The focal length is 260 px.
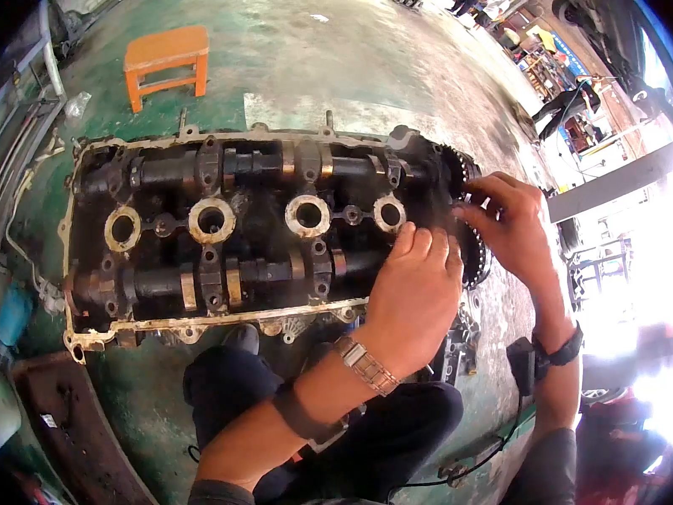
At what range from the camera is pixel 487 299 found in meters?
1.130

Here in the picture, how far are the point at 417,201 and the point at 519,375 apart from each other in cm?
23.6

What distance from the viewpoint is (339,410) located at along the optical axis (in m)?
0.184

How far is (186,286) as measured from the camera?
0.549 feet

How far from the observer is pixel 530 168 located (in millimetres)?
1832

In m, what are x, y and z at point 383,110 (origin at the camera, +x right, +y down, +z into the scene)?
(0.223, -0.690, 1.108)

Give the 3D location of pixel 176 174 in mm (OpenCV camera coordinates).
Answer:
(-136, -67, 182)

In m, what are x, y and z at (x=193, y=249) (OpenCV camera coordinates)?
(-0.126, -0.004, 0.204)

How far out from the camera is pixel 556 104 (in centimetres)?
185.2

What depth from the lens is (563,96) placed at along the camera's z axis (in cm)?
166.0

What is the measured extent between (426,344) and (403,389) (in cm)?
28.7

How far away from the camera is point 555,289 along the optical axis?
184 millimetres

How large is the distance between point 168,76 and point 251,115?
0.383 meters

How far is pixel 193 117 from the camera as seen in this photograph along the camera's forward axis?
2.306ft

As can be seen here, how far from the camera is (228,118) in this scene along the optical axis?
77.8 centimetres
